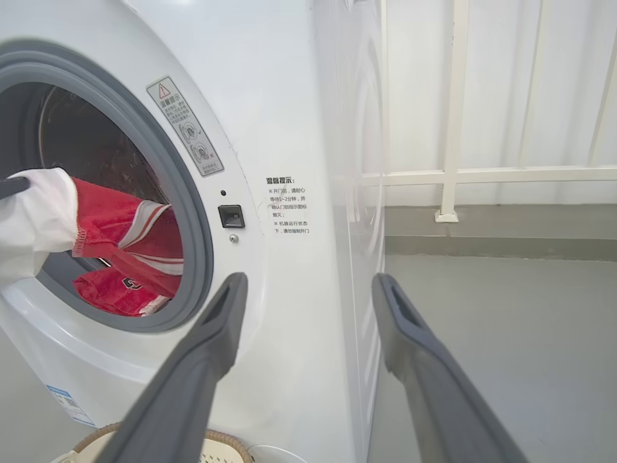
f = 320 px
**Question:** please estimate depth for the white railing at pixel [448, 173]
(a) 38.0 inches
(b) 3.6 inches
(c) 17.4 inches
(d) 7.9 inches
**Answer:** a

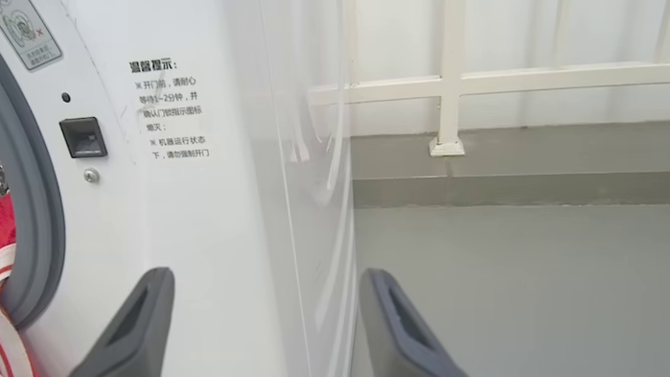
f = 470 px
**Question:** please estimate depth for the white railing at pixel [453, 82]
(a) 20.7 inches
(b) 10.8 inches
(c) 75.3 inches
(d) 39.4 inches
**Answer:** d

